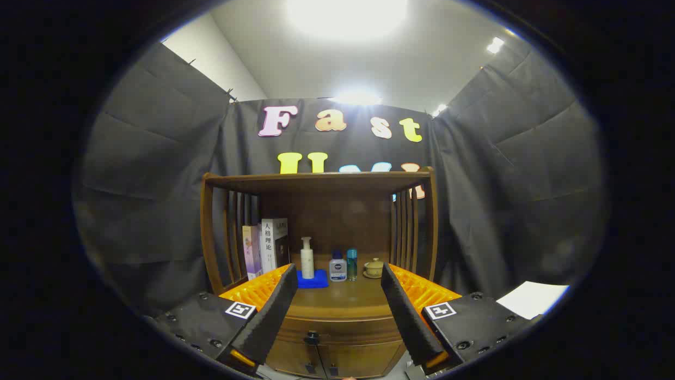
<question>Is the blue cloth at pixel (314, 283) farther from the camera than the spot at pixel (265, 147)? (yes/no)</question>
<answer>No</answer>
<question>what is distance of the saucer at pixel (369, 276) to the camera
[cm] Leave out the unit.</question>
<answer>55.5</answer>
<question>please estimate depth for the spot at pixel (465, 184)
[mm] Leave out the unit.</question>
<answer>937</answer>
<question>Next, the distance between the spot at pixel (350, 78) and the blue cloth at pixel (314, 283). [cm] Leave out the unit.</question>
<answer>307.2</answer>
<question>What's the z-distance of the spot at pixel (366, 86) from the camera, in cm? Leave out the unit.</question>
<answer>250.9</answer>
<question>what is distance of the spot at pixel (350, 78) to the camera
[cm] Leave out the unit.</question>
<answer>235.7</answer>
